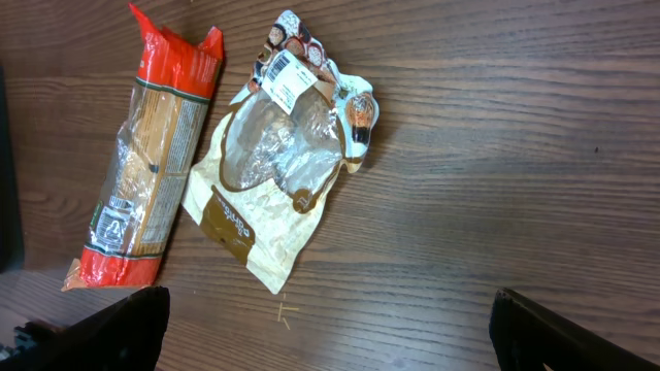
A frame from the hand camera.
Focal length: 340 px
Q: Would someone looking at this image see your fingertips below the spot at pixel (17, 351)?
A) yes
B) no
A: B
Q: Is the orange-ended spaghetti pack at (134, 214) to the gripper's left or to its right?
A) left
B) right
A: A
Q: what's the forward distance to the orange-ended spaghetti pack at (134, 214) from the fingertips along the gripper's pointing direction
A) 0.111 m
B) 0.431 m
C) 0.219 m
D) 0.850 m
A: C
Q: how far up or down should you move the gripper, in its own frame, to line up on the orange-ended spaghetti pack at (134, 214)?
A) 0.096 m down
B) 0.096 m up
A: A
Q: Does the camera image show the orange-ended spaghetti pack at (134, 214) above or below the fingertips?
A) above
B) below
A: A
